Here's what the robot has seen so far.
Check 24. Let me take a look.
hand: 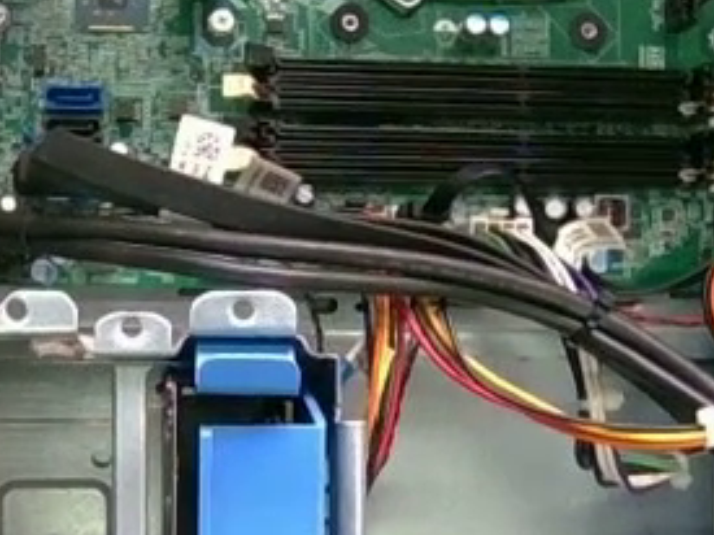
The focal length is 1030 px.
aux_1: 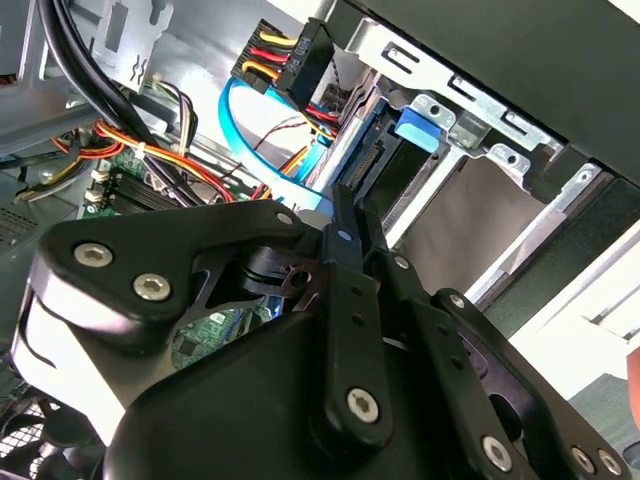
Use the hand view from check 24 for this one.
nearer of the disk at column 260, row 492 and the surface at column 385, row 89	The disk at column 260, row 492.
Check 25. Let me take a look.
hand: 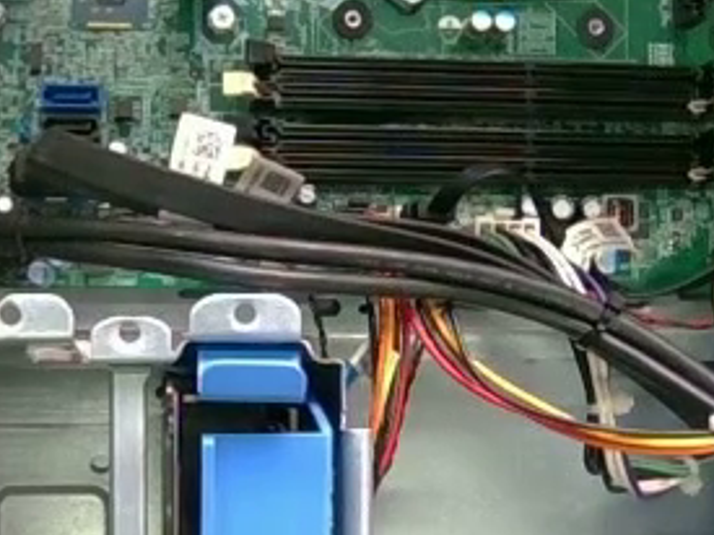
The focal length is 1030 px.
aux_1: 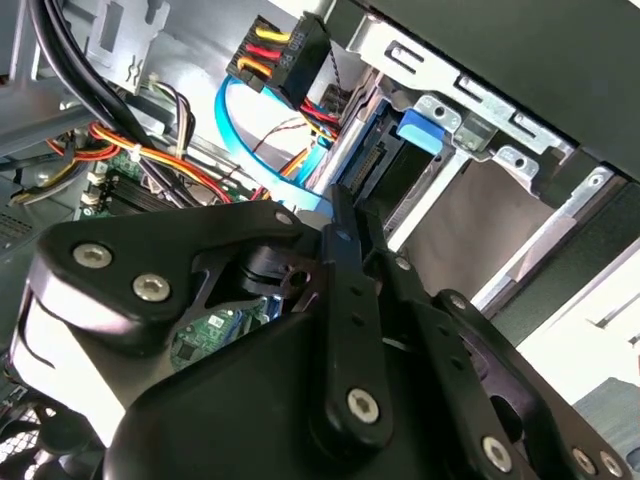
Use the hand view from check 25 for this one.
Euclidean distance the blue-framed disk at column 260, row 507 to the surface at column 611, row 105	21 cm.
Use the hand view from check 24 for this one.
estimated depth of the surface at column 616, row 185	33 cm.
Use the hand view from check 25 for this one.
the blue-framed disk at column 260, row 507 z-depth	16 cm.
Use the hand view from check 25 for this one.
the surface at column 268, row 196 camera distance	24 cm.
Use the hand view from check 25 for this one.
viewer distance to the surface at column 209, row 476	16 cm.
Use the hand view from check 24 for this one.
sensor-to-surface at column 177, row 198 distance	24 cm.
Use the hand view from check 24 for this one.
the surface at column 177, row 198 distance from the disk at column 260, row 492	9 cm.
